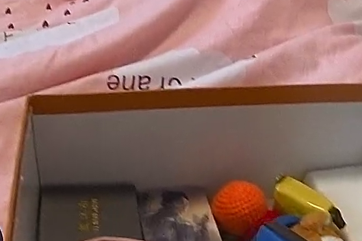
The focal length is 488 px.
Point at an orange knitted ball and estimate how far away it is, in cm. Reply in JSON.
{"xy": [238, 202], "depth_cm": 34.8}
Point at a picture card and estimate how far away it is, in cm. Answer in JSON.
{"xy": [179, 224], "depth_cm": 35.5}
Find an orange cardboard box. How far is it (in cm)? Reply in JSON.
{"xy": [214, 93], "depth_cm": 35.2}
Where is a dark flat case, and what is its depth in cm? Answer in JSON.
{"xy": [88, 223], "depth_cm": 34.1}
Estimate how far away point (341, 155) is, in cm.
39.5
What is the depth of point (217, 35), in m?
0.57
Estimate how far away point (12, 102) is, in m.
0.48
